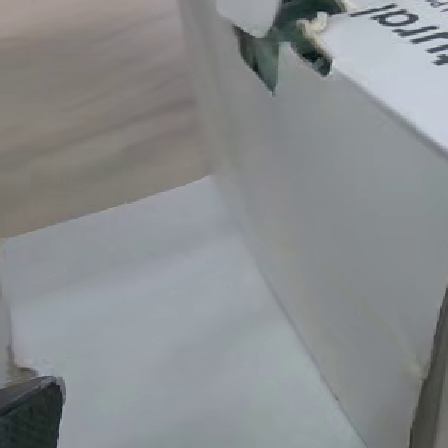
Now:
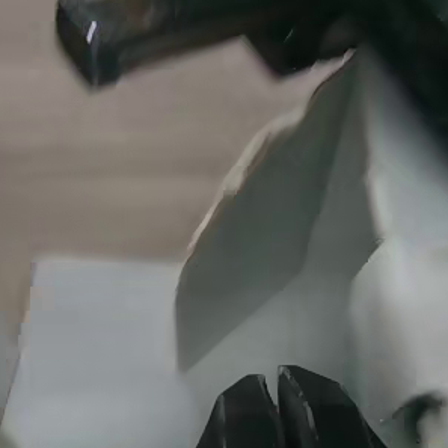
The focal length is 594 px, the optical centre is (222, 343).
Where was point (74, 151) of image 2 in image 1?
[24, 141]
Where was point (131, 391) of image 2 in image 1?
[116, 258]
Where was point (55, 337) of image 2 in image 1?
[43, 248]
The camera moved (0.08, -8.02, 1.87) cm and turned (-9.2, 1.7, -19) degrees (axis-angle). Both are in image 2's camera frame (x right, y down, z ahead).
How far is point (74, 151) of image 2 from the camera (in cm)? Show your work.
In image 1: (24, 141)
Lens distortion: small
With the camera's turn undone = (24, 141) rotated by (9.2, -1.7, 19) degrees = (88, -37)
Parallax in y = -37 - 151 = -188 px
Pixels from centre = -37 - 343 = -380 px
Depth = (focal length * move down - pixels from centre * move ahead) / parallax = (594 * (-8.02) - (-380) * 1.87) / (-188) = (-4763.88 - (-710.6)) / (-188) = -4053.28 / (-188) = 21.6 cm
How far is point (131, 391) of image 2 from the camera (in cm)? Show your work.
In image 1: (116, 258)
Lens distortion: small
With the camera's turn undone = (116, 258) rotated by (9.2, -1.7, 19) degrees = (144, 124)
Parallax in y = 124 - 391 = -267 px
Pixels from centre = 124 - 343 = -219 px
Depth = (focal length * move down - pixels from centre * move ahead) / parallax = (594 * (-8.02) - (-219) * 1.87) / (-267) = (-4763.88 - (-409.53)) / (-267) = -4354.35 / (-267) = 16.3 cm
